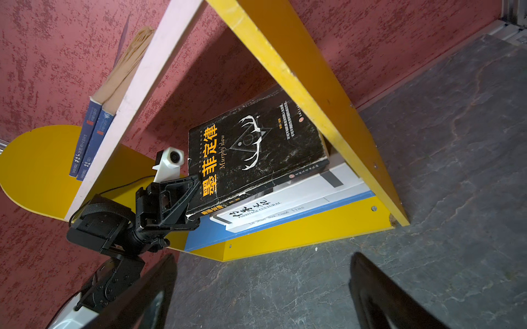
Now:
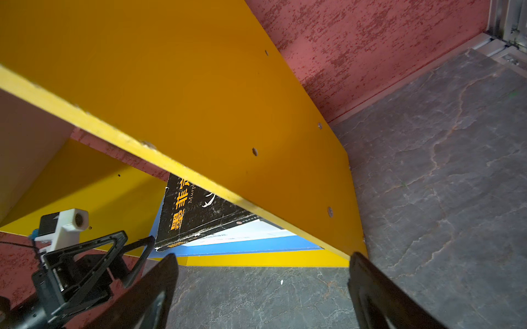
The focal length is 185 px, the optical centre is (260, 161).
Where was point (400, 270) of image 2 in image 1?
[427, 226]
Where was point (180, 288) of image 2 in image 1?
[217, 266]
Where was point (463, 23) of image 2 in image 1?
[478, 12]
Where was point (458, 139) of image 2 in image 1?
[477, 113]
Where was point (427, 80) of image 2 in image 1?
[445, 65]
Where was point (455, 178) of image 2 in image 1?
[475, 145]
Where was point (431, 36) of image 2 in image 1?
[448, 26]
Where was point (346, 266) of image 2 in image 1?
[376, 227]
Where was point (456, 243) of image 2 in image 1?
[477, 198]
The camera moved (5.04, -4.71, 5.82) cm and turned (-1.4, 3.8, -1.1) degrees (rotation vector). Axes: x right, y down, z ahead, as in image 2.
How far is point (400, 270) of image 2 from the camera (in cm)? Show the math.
Same point in image 1: (427, 226)
Lens distortion: small, but non-square pixels can throw off triangulation
Estimated depth ≈ 25.8 cm
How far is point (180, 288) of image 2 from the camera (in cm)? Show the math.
Same point in image 1: (217, 266)
Lens distortion: small, but non-square pixels can throw off triangulation
Estimated depth ≈ 54.3 cm
